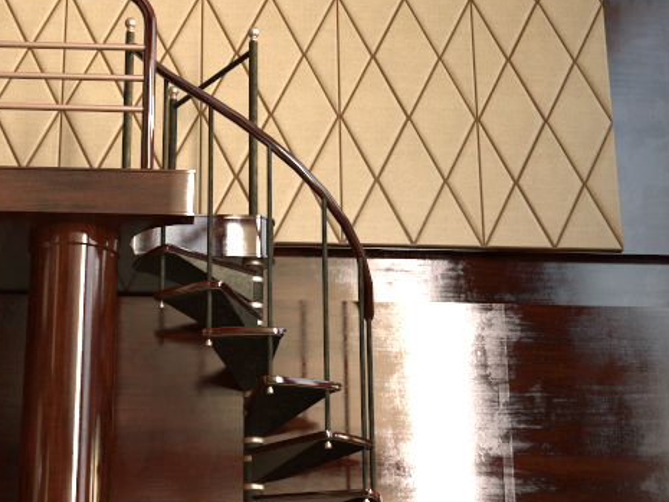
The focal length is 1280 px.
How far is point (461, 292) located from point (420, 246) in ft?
0.87

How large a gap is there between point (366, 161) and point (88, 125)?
47.6 inches

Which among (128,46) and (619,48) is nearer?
(128,46)

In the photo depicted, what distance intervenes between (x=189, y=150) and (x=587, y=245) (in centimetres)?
175

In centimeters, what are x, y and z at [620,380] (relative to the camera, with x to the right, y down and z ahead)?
(104, 48, 479)

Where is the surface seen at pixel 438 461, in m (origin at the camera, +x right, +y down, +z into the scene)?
(0.37, 0.75, 4.60)

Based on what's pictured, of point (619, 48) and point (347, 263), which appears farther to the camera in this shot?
point (619, 48)

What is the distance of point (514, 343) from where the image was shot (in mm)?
4783

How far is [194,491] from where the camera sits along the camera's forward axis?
4.45 m

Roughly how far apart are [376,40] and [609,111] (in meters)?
1.07

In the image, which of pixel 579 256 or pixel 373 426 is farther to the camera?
pixel 579 256

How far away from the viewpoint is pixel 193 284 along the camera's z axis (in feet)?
14.1

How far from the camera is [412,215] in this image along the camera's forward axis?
5.50 metres

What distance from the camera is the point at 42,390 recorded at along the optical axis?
413 cm

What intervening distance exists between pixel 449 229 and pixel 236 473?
62.3 inches

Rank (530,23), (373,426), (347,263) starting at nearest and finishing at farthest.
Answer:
(373,426)
(347,263)
(530,23)

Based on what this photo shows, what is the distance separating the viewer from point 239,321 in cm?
449

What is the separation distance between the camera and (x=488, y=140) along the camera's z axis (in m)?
5.67

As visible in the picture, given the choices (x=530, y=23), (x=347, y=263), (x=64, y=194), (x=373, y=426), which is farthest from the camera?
(x=530, y=23)

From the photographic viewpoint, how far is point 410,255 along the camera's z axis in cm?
555

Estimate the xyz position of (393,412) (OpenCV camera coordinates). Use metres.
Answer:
(0.21, 0.58, 4.64)

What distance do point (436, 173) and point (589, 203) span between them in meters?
0.66

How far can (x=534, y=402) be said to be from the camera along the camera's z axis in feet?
15.5
